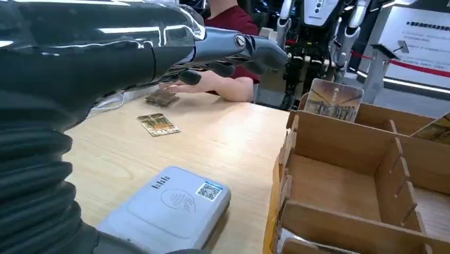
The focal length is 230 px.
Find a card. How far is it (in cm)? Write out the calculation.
Pixel: (333, 100)
Edges: (309, 94), (358, 106)
Apparent size = sqrt((358 - 309)^2 + (106 - 94)^2) = 50 px
Physical size ≈ 5.2 cm
Distance from the camera = focal length * physical size / apparent size = 230 * 5.2 / 50 = 23.9 cm
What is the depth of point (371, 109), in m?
0.24
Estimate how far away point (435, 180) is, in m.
0.23
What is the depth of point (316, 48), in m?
1.87
